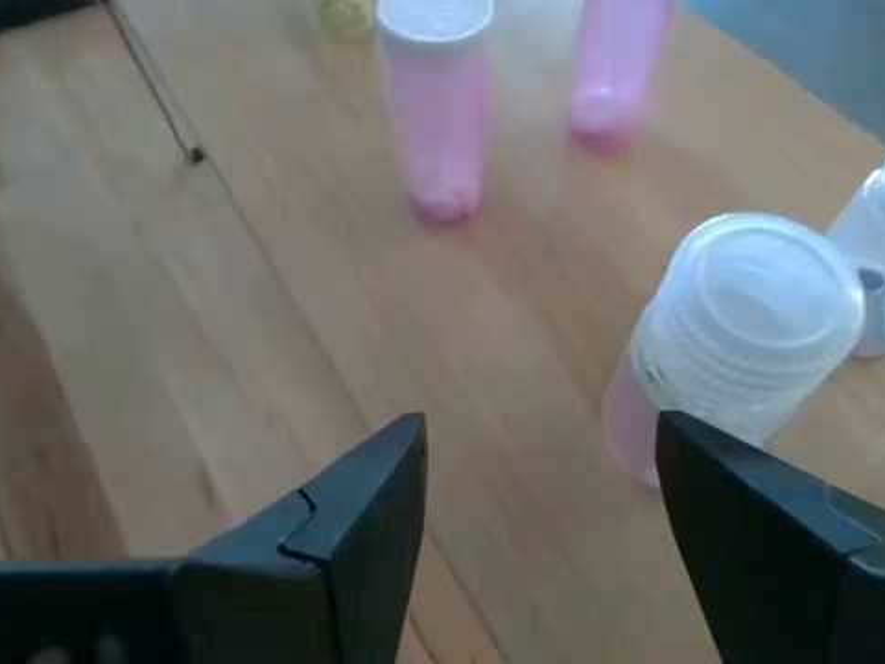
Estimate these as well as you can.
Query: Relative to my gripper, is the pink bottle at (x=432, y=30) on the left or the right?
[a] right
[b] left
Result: b
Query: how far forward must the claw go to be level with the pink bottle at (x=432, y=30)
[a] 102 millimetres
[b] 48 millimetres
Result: b
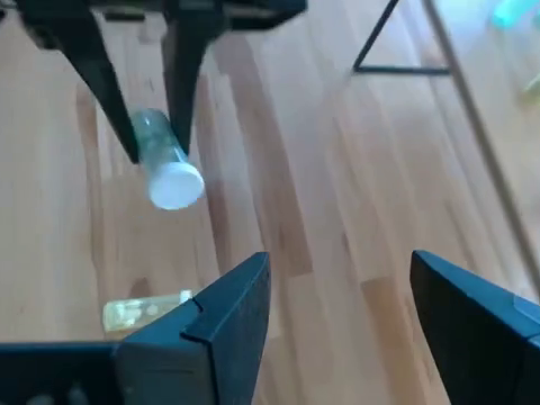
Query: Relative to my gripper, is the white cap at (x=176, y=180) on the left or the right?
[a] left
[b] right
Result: a
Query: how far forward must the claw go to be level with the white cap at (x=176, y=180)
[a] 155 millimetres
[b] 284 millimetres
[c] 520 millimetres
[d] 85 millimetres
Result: d
